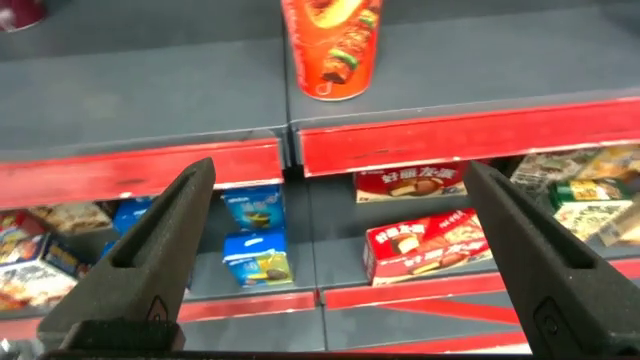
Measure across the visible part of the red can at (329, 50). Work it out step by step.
Actual size ≈ 6.8 cm
Edge pixels: (293, 50), (375, 50)
Size in the image = 375 - 293 = 82 px
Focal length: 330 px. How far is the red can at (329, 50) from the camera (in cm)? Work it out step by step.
Depth = focal length × actual size / size in the image = 330 × 6.8 / 82 = 27.4 cm
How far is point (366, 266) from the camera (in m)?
0.586
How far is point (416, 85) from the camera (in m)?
0.301
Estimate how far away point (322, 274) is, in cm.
60.2
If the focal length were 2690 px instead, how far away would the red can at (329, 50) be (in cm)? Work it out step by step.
Depth = focal length × actual size / size in the image = 2690 × 6.8 / 82 = 223.1 cm
